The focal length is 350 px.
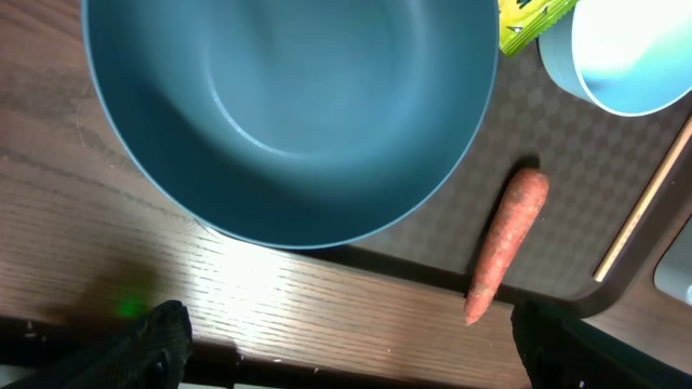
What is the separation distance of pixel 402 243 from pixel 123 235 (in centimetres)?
20.1

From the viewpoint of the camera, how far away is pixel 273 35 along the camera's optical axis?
0.20 metres

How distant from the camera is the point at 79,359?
0.204 feet

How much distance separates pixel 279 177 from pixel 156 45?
0.10m

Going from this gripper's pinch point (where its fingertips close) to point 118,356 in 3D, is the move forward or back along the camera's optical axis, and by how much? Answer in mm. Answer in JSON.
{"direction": "back", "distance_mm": 28}

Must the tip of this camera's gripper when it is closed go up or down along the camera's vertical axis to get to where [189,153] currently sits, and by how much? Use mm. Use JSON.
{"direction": "up", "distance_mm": 56}

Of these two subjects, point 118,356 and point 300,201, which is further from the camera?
point 300,201

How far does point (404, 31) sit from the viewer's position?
8.56 inches

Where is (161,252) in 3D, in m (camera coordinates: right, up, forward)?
(-0.132, -0.040, 0.246)

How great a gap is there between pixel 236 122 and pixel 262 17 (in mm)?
62

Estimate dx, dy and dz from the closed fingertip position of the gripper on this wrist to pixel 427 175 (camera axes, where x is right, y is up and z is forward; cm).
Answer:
(5.1, 4.6, 12.7)

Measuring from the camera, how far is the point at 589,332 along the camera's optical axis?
0.07 metres

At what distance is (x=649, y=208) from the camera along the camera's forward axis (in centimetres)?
32.0

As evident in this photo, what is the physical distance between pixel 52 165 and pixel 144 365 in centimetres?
20.2

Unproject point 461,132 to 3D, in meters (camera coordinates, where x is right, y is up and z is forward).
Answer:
(0.069, 0.039, 0.216)

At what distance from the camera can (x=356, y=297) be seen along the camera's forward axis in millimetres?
293

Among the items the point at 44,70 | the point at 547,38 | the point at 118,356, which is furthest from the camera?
the point at 547,38

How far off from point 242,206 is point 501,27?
186 millimetres

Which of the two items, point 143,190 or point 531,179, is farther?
point 531,179

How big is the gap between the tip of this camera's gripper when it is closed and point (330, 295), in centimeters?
19.9

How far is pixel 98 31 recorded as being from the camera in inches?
5.54

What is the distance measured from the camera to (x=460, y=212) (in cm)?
28.1

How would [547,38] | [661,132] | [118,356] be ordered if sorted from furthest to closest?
[661,132] > [547,38] > [118,356]

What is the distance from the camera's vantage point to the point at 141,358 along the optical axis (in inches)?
2.93

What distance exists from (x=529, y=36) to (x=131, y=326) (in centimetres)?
24.1

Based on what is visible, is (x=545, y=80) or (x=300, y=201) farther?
(x=545, y=80)

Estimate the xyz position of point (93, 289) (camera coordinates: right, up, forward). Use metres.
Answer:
(-0.180, -0.066, 0.245)
